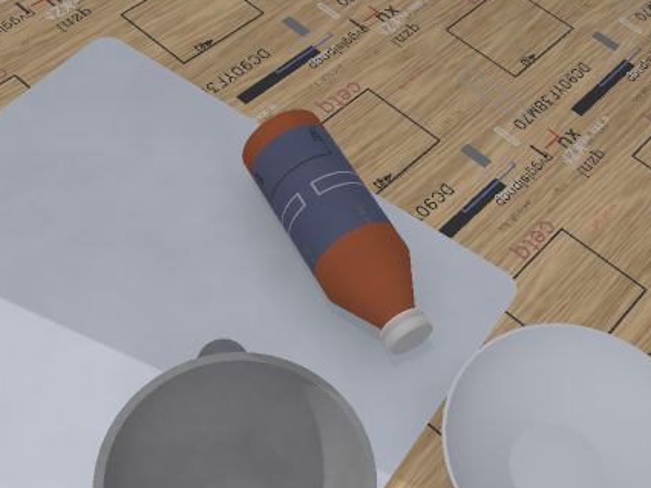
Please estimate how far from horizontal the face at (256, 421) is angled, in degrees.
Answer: Roughly 55°.
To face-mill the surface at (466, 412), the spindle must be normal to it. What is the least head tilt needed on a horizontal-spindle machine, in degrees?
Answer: Roughly 48°.
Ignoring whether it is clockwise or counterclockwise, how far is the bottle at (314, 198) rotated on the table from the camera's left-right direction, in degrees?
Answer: Roughly 61°.
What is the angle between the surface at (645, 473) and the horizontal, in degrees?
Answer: Roughly 34°.
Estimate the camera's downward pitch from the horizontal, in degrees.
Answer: Roughly 55°.
